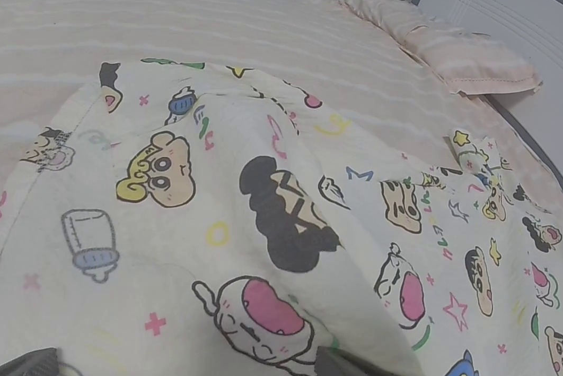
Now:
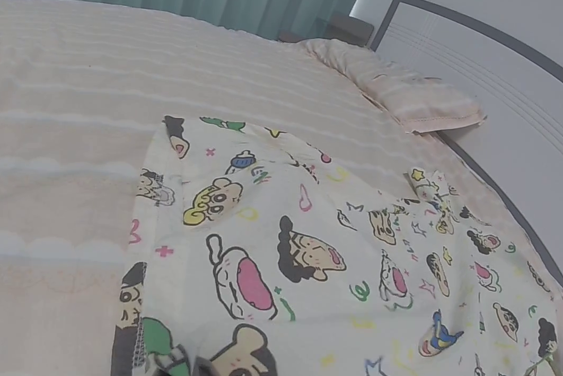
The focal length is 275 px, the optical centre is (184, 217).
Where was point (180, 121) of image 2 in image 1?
[115, 67]
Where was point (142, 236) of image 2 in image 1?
[5, 212]
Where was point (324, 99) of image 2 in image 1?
[349, 47]
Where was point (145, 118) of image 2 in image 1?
[86, 69]
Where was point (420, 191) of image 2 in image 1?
[464, 159]
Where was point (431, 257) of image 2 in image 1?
[473, 254]
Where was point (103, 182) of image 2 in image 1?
out of view
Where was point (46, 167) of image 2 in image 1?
out of view
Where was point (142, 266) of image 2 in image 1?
out of view
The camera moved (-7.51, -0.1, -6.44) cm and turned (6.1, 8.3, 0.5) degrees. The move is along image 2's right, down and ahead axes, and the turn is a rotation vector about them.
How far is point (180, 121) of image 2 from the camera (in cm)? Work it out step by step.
Same point in image 1: (115, 67)
Lens distortion: too large to triangulate
Estimated depth ≈ 24.5 cm
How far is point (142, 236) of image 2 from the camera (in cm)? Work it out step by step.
Same point in image 1: (5, 212)
Lens distortion: too large to triangulate
Estimated depth ≈ 16.7 cm
